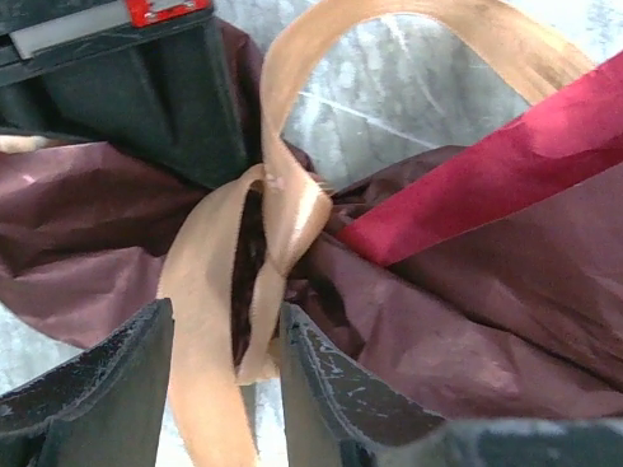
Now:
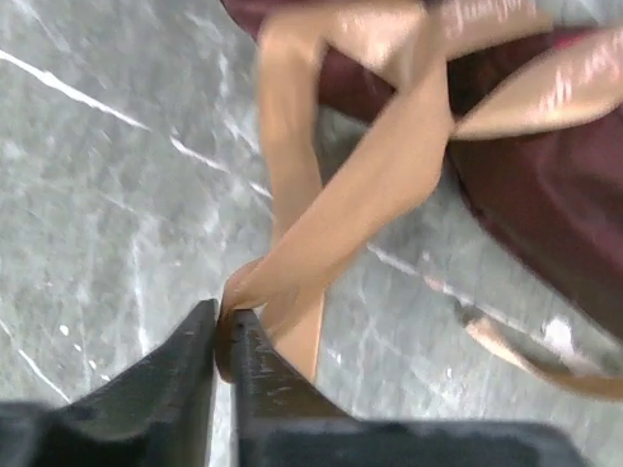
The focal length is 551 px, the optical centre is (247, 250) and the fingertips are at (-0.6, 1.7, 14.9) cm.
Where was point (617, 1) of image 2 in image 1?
[419, 114]
